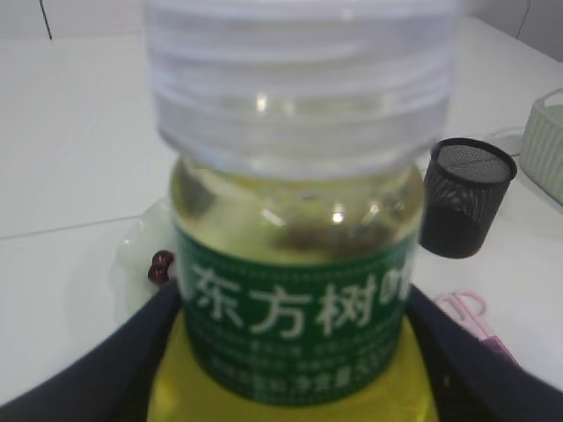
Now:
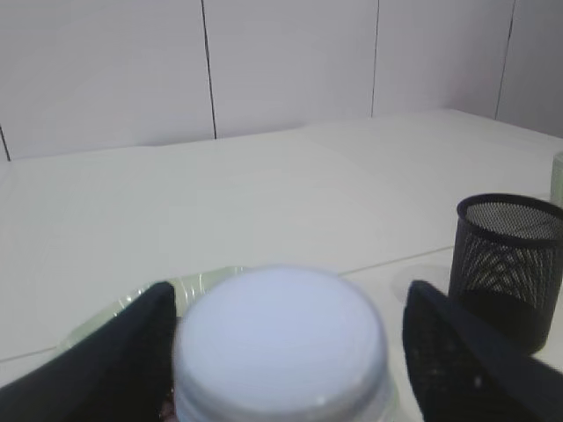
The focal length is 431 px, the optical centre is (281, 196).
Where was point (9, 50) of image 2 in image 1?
out of view
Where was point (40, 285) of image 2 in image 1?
[103, 169]
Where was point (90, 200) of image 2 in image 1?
[130, 93]
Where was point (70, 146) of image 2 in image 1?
[105, 30]
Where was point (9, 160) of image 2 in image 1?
[50, 40]
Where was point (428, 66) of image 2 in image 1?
out of view
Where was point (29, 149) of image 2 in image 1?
[67, 31]
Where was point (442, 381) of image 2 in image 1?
on the gripper
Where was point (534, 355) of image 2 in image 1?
[466, 259]
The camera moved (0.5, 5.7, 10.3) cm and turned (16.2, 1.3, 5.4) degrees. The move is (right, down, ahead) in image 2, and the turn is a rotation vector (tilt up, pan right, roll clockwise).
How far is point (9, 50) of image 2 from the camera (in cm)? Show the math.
Same point in image 1: out of view, so can't triangulate
Depth ≈ 75.9 cm
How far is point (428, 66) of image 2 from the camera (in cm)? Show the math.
Same point in image 1: out of view, so can't triangulate
Depth ≈ 107.8 cm
